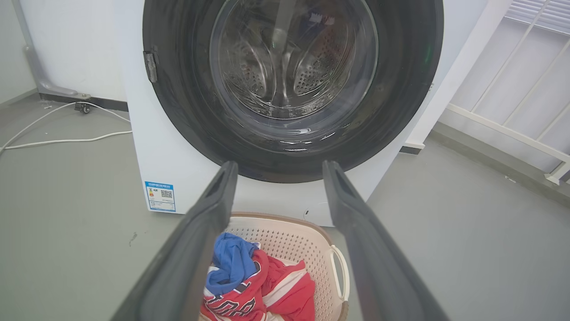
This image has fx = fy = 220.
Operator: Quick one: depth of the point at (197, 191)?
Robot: 56.7 cm.
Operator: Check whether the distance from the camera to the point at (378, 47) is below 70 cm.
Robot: Yes.
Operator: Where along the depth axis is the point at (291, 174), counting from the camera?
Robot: 49.4 cm.
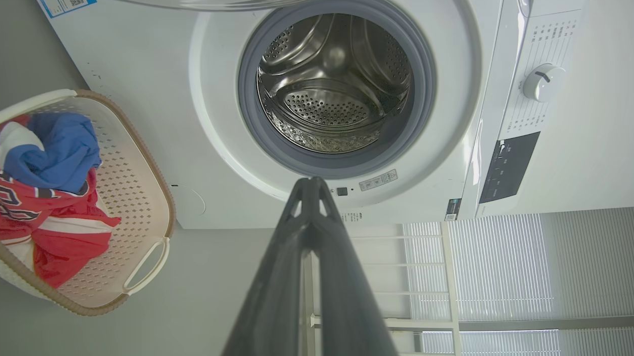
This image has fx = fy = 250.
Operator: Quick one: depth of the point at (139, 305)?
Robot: 56.7 cm.
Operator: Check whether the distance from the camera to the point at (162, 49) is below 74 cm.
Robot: Yes.
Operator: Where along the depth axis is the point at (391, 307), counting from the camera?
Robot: 189.3 cm.
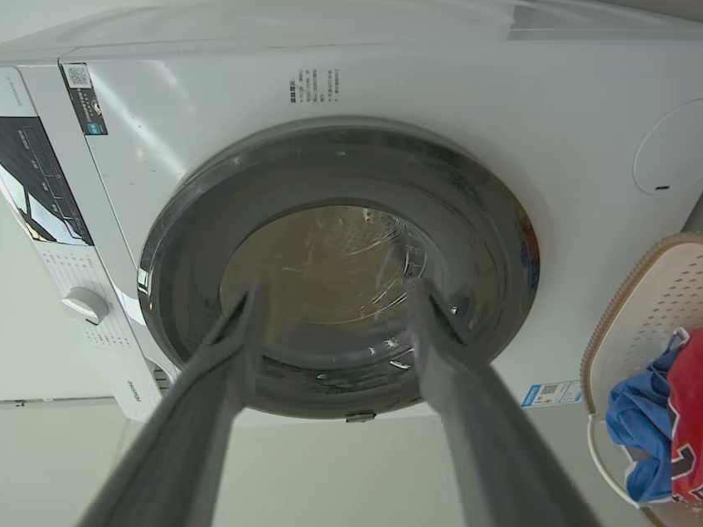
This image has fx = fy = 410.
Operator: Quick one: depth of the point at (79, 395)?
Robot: 200.5 cm.
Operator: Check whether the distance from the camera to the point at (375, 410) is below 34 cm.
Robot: No.
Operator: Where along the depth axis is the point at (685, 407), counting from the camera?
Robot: 41.9 cm.
